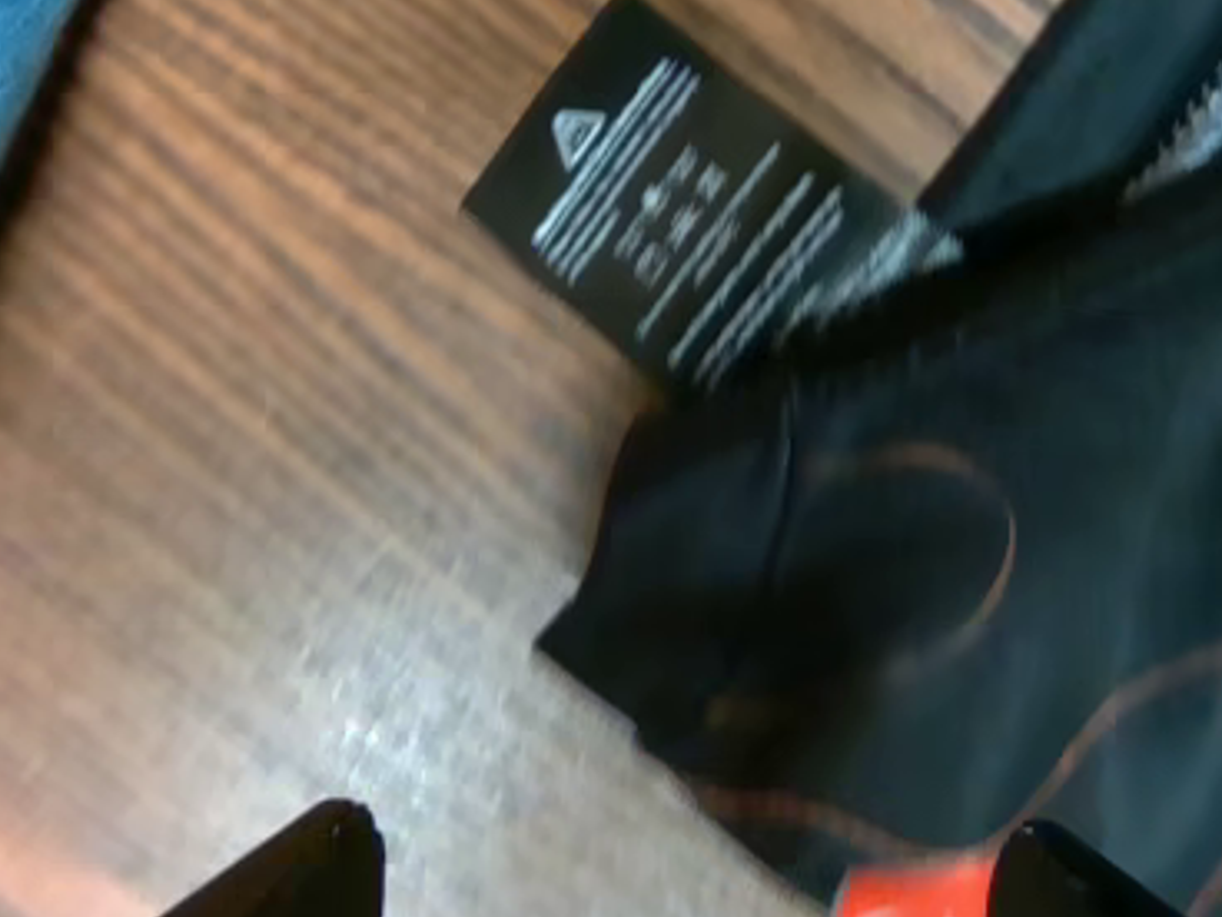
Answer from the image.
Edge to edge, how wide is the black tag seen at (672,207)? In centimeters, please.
Something like 4cm.
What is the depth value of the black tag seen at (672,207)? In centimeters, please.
Close to 12cm.
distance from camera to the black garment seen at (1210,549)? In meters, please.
Roughly 0.12m from the viewpoint.
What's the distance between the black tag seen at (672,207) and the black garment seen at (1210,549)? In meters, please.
Approximately 0.07m.
